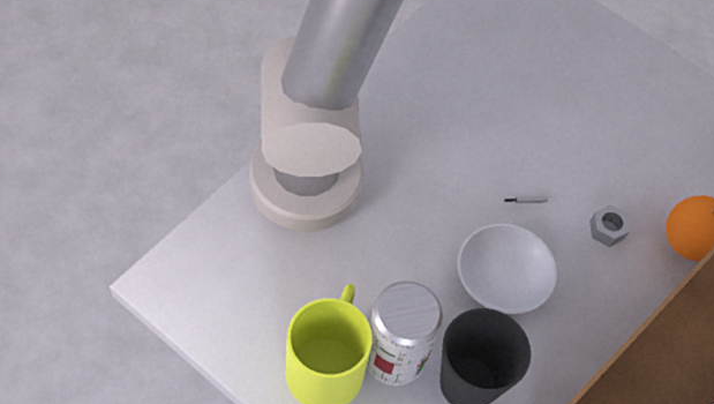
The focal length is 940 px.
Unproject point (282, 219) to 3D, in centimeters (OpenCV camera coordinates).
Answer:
(-8.3, 2.0, 103.9)

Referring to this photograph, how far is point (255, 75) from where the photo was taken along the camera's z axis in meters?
1.923

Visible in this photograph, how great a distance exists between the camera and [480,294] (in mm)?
1023

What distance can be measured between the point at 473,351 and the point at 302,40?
369 mm

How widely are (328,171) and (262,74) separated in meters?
0.119

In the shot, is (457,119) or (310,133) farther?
(457,119)

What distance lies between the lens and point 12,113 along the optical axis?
6.006 feet

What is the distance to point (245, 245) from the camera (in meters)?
1.041

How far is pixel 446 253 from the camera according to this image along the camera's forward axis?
105.6 cm

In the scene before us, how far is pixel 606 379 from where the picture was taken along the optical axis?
99.2 cm

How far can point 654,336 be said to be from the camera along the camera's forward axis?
1.021 m

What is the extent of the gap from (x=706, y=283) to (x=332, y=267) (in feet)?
1.357

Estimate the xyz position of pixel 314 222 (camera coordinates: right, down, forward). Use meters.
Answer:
(-0.047, 0.022, 1.034)

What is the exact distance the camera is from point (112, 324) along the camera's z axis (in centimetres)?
163.0

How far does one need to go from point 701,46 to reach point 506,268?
4.057 ft
